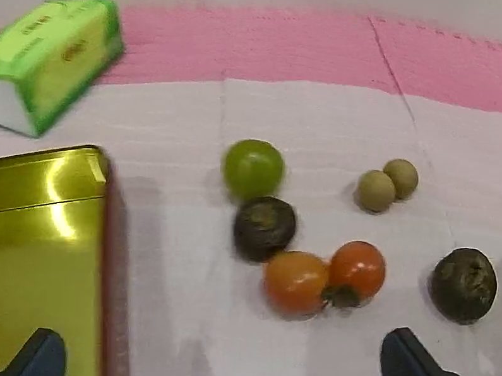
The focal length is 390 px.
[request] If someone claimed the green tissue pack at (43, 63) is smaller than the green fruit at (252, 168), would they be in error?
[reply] yes
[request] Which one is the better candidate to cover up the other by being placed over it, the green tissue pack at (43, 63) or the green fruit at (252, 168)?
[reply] the green tissue pack
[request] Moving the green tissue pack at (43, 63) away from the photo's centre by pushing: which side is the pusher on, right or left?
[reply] right
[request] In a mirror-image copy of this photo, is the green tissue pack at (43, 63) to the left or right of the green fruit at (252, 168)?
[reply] right
